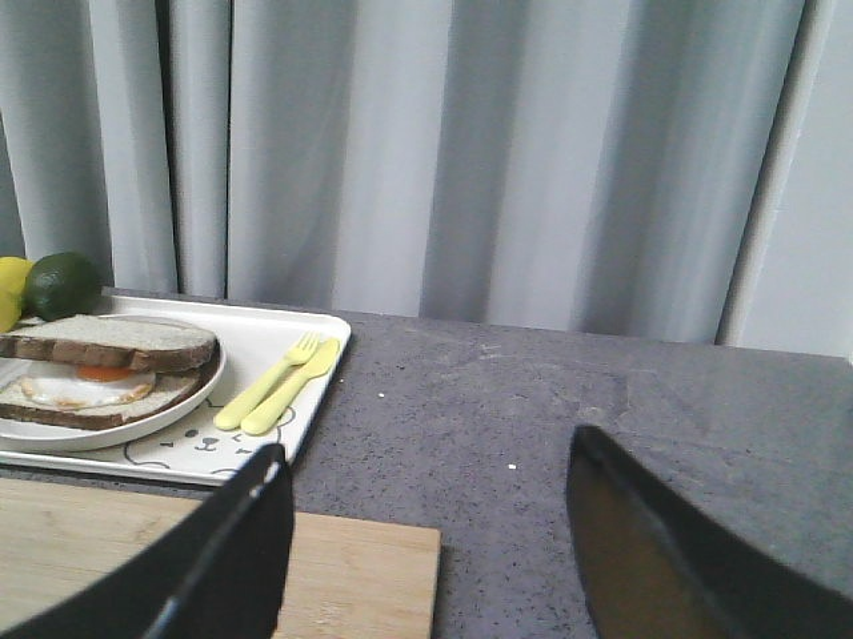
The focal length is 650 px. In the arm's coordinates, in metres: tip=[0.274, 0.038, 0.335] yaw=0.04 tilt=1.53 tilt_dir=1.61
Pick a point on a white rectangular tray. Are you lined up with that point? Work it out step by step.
White rectangular tray: at (191, 451)
Where the gripper would land if lowered vertically: below the picture
Offset right in the picture ≈ -0.173 m
Offset up in the picture ≈ 0.306 m
Picture right, in the arm's axes = (cos(yaw), sin(yaw)) = (cos(0.04), sin(0.04)) = (0.999, 0.040)
Picture up, in the arm's axes = (-sin(yaw), cos(yaw)) = (-0.040, 0.999)
Move = offset right * picture right + offset up * picture up = -0.173 * (0.999, 0.040) + 0.306 * (-0.040, 0.999) = (-0.185, 0.299) m
Goal = tip + move = (0.274, 0.038) + (-0.185, 0.299) = (0.089, 0.337) m
Length of the move = sqrt((-0.185)^2 + 0.299^2) = 0.352 m
Lined up (within 0.02 m)? 0.352 >= 0.02, so no
